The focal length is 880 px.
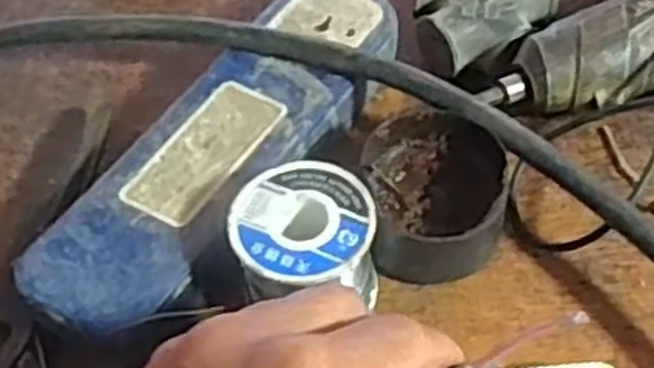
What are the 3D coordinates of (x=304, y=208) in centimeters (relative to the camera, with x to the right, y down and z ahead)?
(-0.8, 0.9, 31.9)

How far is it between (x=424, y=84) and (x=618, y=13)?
0.094 meters

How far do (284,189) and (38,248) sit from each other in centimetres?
9.6

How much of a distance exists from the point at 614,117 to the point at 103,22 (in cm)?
23.4

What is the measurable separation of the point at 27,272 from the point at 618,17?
0.262 metres

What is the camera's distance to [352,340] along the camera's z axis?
23.3 centimetres

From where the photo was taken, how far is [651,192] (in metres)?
0.368

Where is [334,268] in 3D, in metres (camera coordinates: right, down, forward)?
(0.002, 0.029, 0.302)

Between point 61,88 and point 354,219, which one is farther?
point 61,88

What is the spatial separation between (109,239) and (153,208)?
0.066 feet

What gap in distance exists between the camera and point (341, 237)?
310mm

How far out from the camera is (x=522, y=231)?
0.361 meters

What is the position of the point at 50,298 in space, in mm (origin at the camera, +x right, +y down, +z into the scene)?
(-99, 41, 321)

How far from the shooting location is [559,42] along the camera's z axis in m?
0.370

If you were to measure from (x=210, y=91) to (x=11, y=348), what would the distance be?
13.1 cm

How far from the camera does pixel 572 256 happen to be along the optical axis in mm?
353

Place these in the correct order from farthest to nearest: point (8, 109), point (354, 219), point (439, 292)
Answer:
1. point (8, 109)
2. point (439, 292)
3. point (354, 219)

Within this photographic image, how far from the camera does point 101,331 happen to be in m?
0.316

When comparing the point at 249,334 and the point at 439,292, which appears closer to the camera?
the point at 249,334

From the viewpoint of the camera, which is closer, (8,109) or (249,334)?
(249,334)

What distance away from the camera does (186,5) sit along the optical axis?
1.518ft

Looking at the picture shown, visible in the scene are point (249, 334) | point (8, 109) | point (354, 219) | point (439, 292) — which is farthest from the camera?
point (8, 109)

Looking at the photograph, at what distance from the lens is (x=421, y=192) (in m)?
0.361
